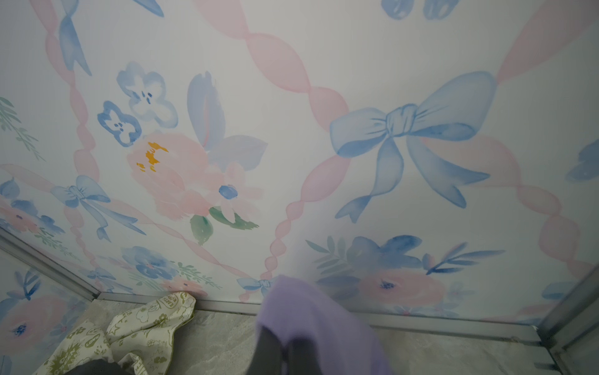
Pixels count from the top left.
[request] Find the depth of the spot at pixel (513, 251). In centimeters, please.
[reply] approximately 28.2 centimeters
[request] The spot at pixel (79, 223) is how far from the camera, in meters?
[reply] approximately 0.476 meters
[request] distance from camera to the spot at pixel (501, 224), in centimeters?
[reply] approximately 26.1 centimeters
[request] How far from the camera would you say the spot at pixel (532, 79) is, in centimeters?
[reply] approximately 17.1 centimeters
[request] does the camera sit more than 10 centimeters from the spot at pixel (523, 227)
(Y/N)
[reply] Y
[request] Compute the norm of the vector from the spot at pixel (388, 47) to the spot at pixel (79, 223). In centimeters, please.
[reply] approximately 65.8 centimeters
